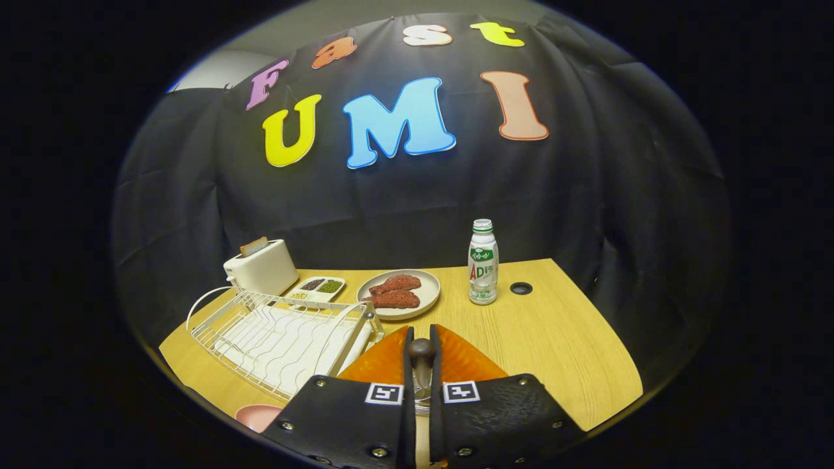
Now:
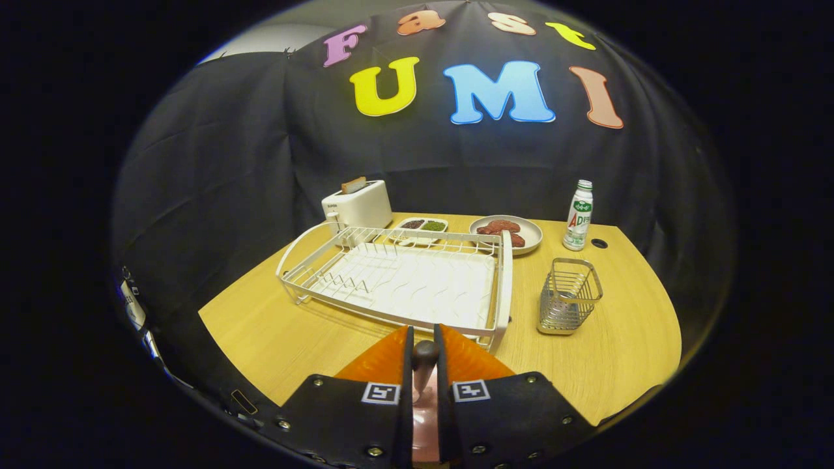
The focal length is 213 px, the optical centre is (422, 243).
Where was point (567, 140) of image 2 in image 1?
[474, 167]
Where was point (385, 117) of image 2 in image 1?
[288, 167]
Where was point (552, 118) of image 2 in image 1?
[452, 144]
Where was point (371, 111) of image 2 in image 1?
[276, 161]
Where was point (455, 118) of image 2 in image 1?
[350, 162]
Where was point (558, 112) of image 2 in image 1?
[460, 134]
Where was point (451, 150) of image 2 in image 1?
[346, 198]
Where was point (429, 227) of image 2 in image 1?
[325, 287]
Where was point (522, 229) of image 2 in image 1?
[423, 284]
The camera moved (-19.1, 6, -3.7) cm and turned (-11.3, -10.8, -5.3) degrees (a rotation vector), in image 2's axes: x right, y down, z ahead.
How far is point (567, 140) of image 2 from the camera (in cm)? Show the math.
Match in image 1: (474, 167)
Lens distortion: too large to triangulate
Estimated depth ≈ 47.1 cm
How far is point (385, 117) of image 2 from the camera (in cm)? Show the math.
Match in image 1: (288, 167)
Lens distortion: too large to triangulate
Estimated depth ≈ 63.8 cm
